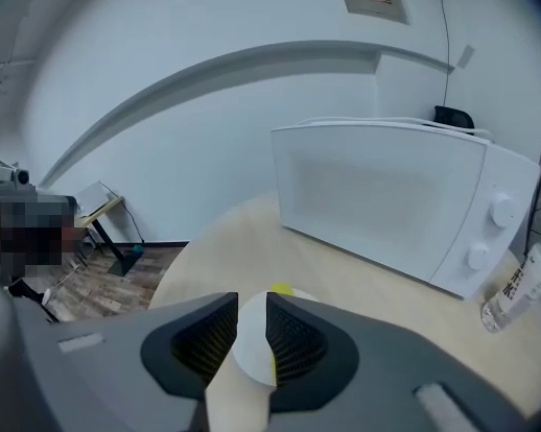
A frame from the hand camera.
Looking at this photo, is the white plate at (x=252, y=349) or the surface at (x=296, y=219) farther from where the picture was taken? surface at (x=296, y=219)
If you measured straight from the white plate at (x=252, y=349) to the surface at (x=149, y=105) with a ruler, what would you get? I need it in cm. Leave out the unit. 155.5
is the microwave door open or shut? it's shut
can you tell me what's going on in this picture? a gripper is held over a pale wooden table that has a white microwave, a white plate with something yellow by it, and a clear bottle on it.
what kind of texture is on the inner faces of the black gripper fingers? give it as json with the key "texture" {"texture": "ridged"}
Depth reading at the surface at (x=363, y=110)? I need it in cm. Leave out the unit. 87.9
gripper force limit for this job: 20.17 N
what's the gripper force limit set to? the gripper force limit is 20.17 N.
